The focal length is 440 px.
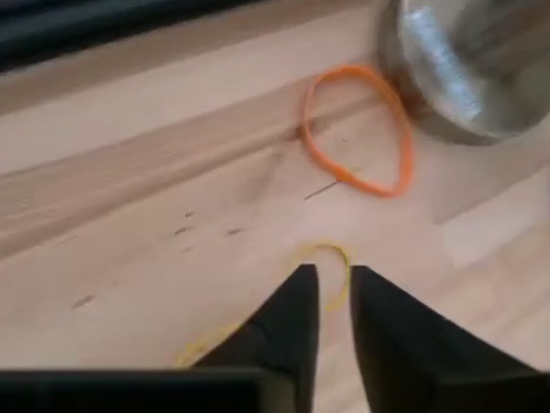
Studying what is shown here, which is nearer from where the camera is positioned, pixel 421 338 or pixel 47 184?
pixel 421 338

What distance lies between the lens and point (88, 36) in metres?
0.178

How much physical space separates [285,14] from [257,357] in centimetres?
18.3

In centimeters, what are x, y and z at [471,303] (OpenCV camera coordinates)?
(9.2, 4.5, 19.7)

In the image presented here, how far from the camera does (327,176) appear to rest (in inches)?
7.64

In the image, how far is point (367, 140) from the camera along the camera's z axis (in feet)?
0.664

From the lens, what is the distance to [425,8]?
0.198 meters

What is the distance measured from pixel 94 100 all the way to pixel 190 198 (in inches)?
2.16

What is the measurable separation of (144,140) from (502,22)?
157 millimetres

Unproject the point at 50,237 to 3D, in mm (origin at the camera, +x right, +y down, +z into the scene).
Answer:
(-83, 12, 164)

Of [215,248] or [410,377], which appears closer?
[410,377]

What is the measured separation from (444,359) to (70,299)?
142 mm

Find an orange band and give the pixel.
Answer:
[361,136]

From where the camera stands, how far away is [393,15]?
7.95 inches

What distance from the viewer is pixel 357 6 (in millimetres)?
217

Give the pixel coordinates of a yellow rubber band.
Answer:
[326, 252]

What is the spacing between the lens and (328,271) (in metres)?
0.185

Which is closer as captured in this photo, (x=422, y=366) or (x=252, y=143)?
(x=422, y=366)

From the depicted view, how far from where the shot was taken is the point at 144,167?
177 mm
